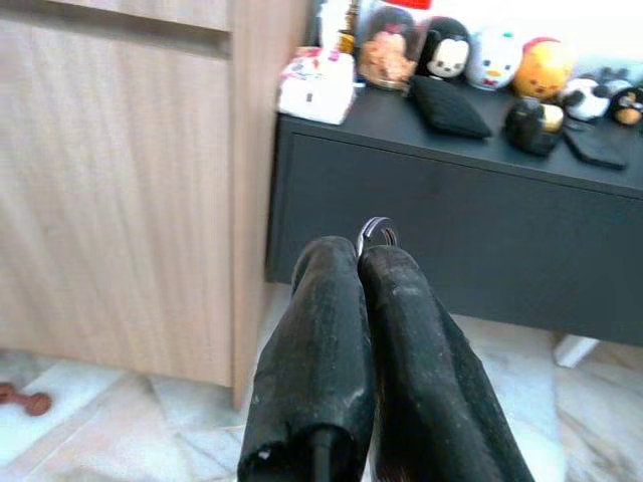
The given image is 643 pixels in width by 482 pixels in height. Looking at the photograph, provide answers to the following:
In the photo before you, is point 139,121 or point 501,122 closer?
point 139,121

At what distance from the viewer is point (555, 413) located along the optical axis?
889 millimetres

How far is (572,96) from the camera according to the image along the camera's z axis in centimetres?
75.8

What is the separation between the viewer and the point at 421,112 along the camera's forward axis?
0.655 meters

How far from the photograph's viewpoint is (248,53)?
1.205 ft

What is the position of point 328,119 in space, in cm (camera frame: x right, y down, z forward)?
(1.0, -15.6, 56.0)

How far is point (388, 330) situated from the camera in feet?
0.213

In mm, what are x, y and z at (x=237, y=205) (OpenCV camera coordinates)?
(-93, -31, 455)

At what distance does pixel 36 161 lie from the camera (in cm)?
43.8

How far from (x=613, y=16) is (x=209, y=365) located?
1.012 metres

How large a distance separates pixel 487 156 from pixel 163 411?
73.1 centimetres

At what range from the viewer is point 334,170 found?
0.600 m

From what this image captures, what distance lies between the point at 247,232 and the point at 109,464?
20.39 inches

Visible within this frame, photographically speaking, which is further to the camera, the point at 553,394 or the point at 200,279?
the point at 553,394

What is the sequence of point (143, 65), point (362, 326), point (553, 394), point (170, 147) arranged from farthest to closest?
point (553, 394) > point (170, 147) > point (143, 65) > point (362, 326)

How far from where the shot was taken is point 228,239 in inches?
19.27
